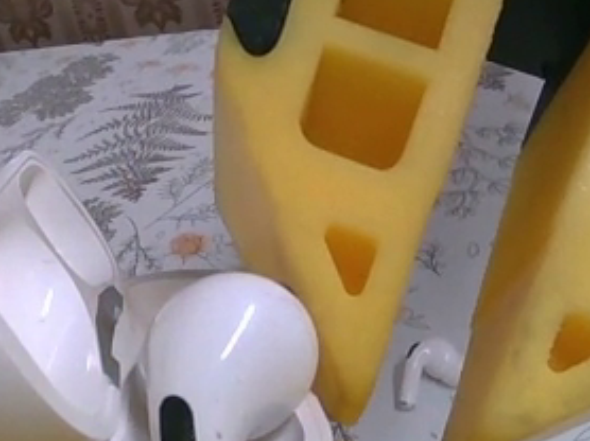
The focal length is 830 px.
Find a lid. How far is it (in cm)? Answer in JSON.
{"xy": [3, 365], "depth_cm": 6.1}
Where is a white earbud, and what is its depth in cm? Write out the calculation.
Position in the image: (234, 338)
Edge pixels: (148, 381), (315, 368)
Apparent span = √((315 − 148)² + (381 − 368)²) = 168 px
Physical span ≈ 1.5 cm
Distance = focal length × physical span ÷ apparent span = 830 × 1.5 ÷ 168 = 7.4 cm
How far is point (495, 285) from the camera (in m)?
0.096
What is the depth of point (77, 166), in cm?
54.7
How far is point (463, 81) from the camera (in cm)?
7.9
